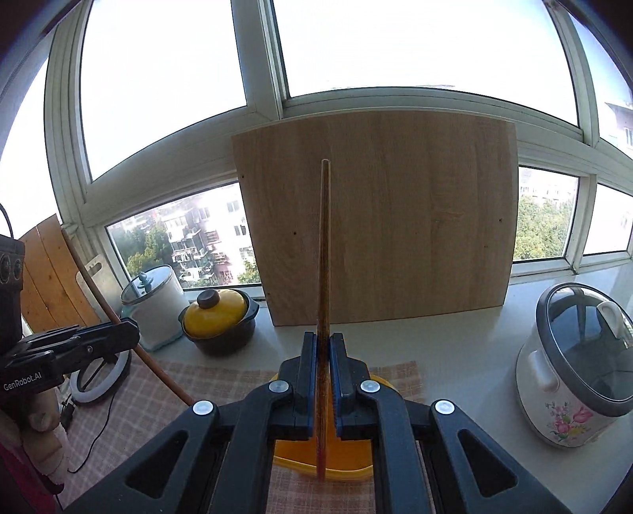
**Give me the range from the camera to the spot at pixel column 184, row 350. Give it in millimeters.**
Around 494 mm.

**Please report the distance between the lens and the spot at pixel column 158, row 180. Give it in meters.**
It's roughly 0.443 m from the lens.

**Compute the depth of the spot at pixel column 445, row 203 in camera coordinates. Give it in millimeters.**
Maybe 383 mm.

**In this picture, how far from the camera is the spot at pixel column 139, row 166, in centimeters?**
Approximately 42.7 cm.

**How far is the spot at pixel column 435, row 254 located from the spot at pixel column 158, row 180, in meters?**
Just about 0.618 m.

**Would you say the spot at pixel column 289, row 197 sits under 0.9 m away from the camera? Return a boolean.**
true

